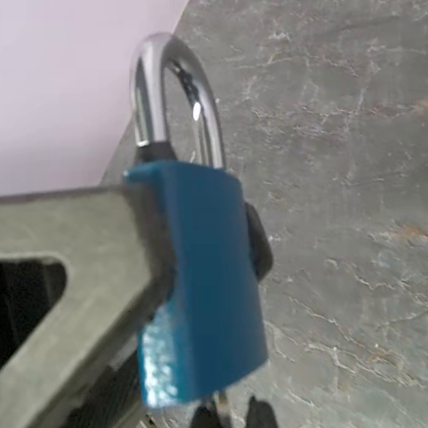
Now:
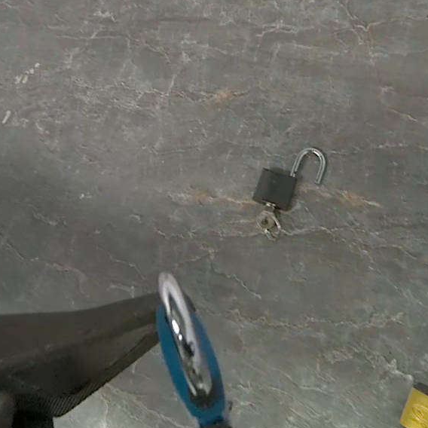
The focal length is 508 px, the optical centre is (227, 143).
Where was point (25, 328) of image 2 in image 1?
moved
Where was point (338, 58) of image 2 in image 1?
out of view
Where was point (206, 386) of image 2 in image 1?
moved
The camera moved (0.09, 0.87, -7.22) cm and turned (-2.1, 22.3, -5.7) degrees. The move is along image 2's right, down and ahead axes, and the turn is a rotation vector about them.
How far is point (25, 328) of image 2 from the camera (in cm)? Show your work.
Same point in image 1: it moved, so can't triangulate
Estimated depth ≈ 16.8 cm
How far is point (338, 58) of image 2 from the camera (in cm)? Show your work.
Same point in image 1: out of view, so can't triangulate
Estimated depth ≈ 48.7 cm
